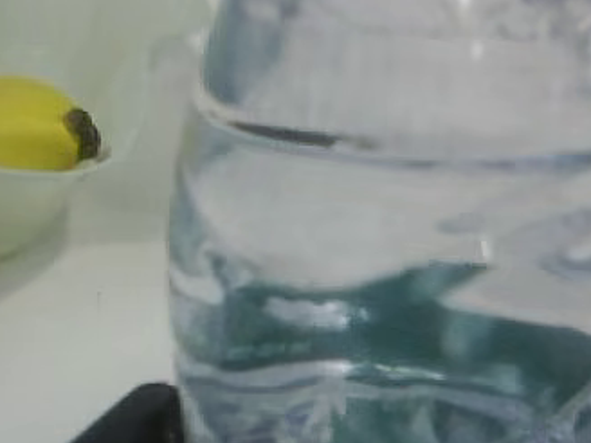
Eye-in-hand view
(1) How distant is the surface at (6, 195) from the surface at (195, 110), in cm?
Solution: approximately 10.7 cm
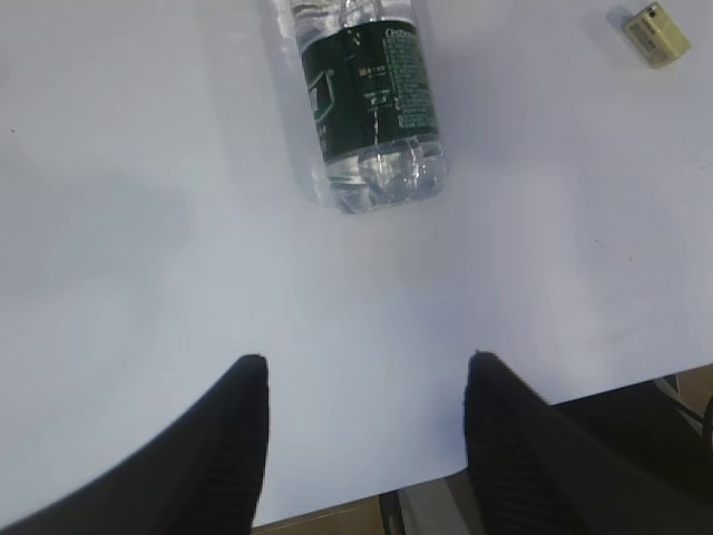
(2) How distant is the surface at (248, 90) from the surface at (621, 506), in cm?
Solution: approximately 28.3 cm
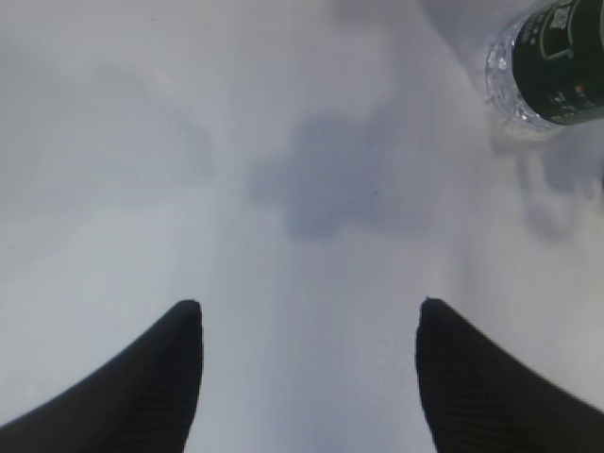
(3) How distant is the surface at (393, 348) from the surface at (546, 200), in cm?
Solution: approximately 12.1 cm
